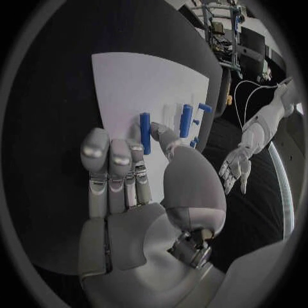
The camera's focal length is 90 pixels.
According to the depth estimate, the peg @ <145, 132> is 0.13 m from the camera.
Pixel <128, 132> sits 0.13 m from the camera.
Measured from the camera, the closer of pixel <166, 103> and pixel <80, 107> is pixel <80, 107>.
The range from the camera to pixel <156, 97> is 0.13 m.
